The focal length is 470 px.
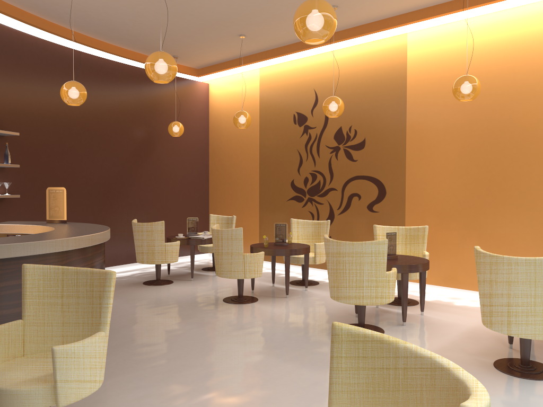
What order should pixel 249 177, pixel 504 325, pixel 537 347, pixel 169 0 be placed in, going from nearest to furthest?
1. pixel 504 325
2. pixel 537 347
3. pixel 169 0
4. pixel 249 177

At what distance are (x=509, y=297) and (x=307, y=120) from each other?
5.37 m

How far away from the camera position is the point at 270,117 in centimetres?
902

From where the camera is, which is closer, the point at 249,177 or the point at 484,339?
the point at 484,339

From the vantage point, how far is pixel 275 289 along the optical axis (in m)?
7.08

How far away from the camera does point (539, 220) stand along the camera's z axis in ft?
19.5

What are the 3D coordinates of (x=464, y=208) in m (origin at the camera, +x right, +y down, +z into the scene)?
(2.71, 0.07, 6.58)

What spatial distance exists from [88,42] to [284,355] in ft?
20.2

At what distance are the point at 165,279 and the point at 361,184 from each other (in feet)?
11.8

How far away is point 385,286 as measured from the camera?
4.69 metres

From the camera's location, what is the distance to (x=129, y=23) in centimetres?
711

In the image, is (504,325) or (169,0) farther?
(169,0)

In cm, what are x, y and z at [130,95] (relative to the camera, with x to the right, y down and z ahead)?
(-262, -200, 873)

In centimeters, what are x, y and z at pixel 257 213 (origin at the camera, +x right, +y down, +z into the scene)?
(-28, 19, 931)

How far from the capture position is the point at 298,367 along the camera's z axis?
395 centimetres

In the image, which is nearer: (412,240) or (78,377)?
(78,377)

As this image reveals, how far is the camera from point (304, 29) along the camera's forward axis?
3103 millimetres

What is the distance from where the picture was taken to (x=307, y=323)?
5.28 m

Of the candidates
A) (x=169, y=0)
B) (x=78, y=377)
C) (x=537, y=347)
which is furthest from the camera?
(x=169, y=0)

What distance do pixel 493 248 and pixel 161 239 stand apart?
4.74 metres

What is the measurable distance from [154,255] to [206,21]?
3.60 metres

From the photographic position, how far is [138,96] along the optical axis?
8.88 m

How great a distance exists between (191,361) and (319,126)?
17.0 ft
